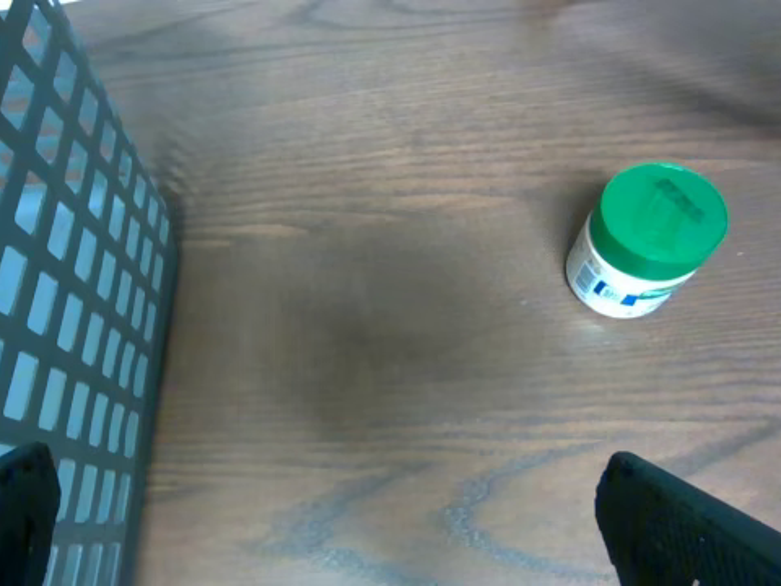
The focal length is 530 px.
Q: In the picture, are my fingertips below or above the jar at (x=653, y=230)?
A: below
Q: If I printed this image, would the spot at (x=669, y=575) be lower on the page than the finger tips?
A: yes
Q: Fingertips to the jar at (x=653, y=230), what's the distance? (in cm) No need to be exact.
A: 27
